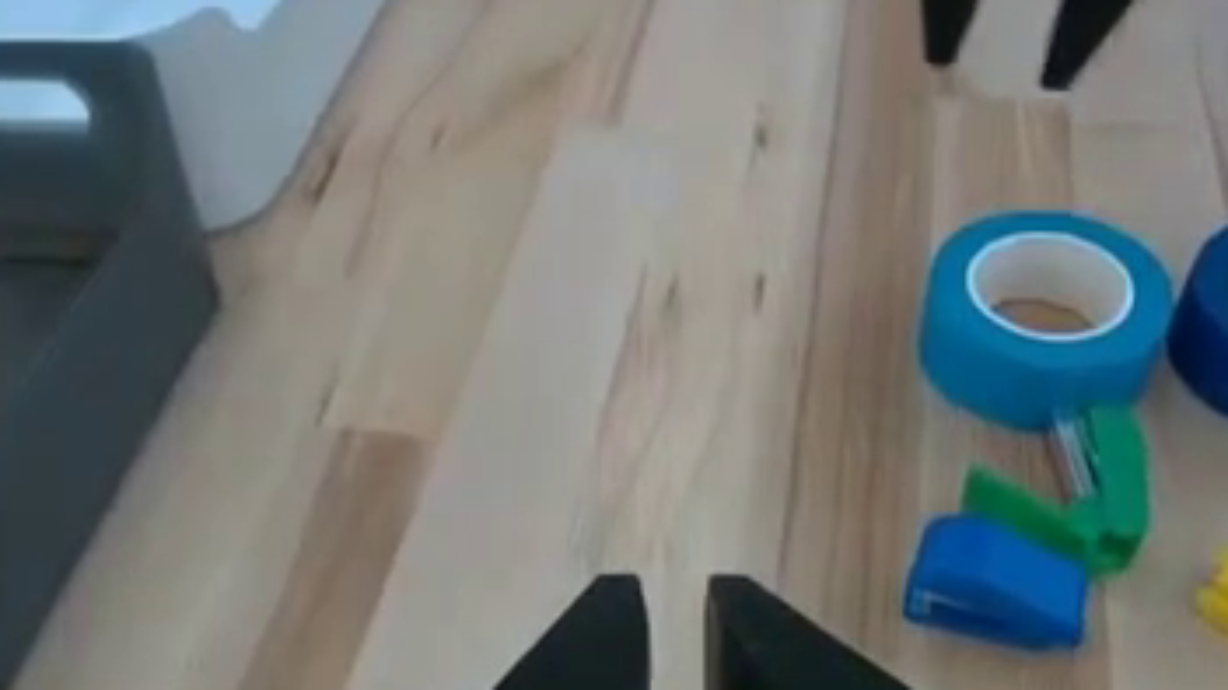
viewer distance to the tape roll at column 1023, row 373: 28.8 centimetres.
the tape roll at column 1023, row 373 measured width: 5.9 centimetres.
